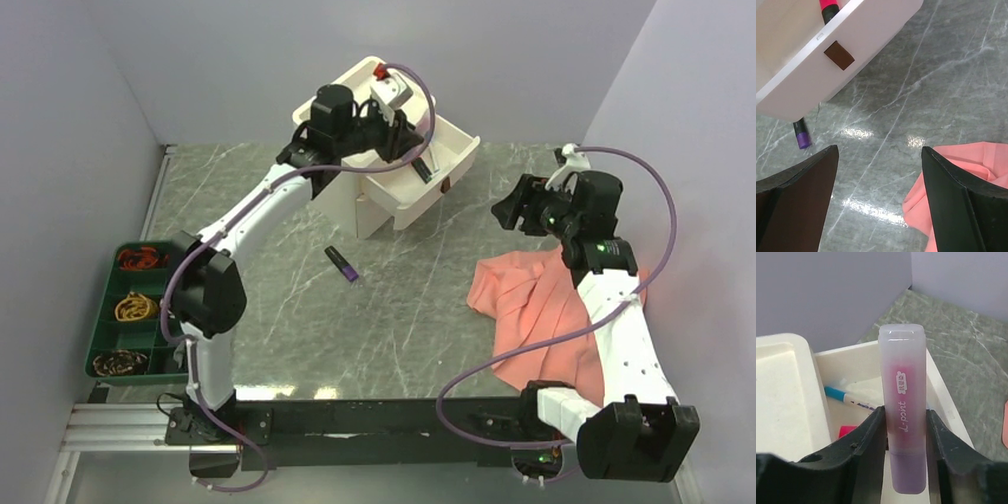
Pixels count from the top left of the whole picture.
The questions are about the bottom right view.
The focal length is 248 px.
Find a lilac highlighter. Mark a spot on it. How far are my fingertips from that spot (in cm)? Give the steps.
Where the fingertips would meet: at (907, 414), depth ≈ 14.9 cm
Lilac highlighter: at (902, 386), depth ≈ 12.8 cm
Ahead = object depth - fingertip depth = 12.8 - 14.9 = -2.1 cm
Right of the fingertips ≈ -0.2 cm
Down from the fingertips ≈ -1.7 cm
Distance = sqrt(ahead^2 + right^2 + down^2) = sqrt((-2.1)^2 + (-0.2)^2 + (-1.7)^2) = 2.7 cm
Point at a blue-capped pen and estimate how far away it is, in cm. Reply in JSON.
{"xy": [846, 396], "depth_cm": 32.2}
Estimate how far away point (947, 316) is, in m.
0.651
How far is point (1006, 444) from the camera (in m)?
0.456
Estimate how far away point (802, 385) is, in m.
0.235
